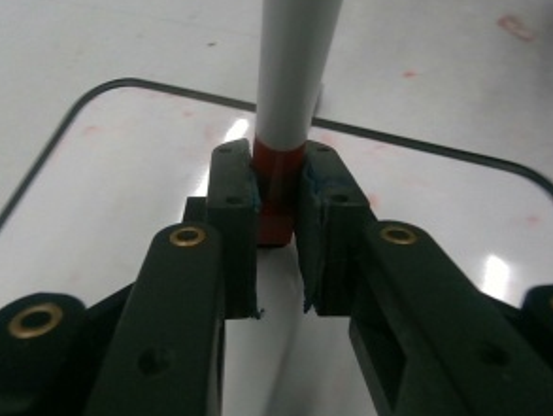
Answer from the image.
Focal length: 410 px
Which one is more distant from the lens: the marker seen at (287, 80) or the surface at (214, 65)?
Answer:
the surface at (214, 65)
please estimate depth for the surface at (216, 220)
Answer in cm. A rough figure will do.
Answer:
about 7 cm
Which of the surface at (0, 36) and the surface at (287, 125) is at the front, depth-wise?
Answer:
the surface at (287, 125)
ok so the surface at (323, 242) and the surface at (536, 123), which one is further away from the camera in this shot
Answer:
the surface at (536, 123)
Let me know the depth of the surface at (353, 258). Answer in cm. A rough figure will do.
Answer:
about 8 cm
